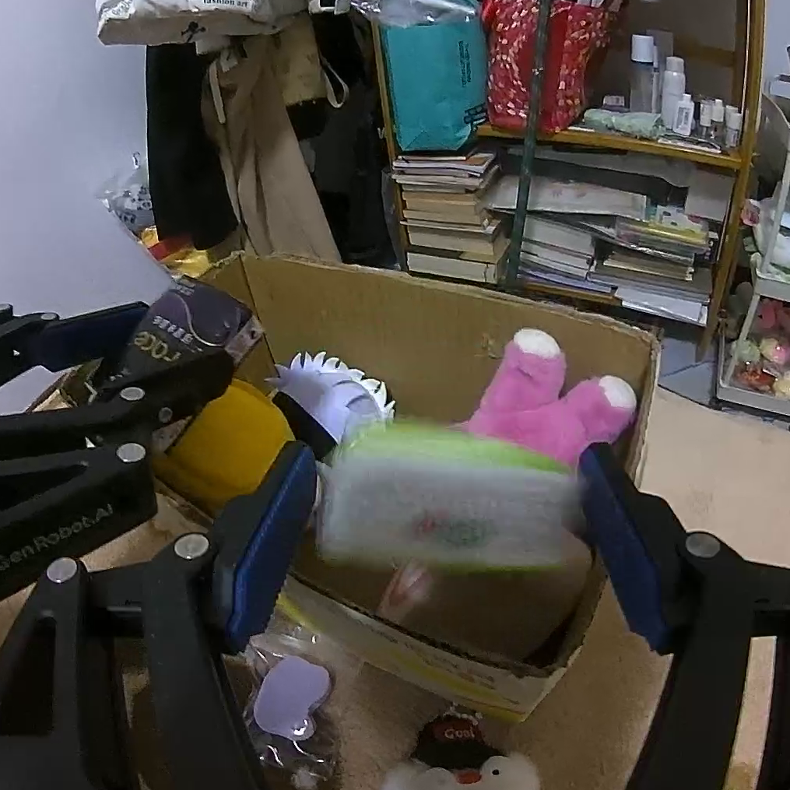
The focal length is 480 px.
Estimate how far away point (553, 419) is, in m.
0.187
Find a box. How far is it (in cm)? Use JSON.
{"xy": [430, 338], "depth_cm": 24.1}
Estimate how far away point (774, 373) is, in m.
0.745
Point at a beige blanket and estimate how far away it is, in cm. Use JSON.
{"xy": [788, 514], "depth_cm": 21.5}
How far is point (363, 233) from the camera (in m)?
1.107
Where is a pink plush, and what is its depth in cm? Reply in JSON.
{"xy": [524, 408], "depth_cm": 19.1}
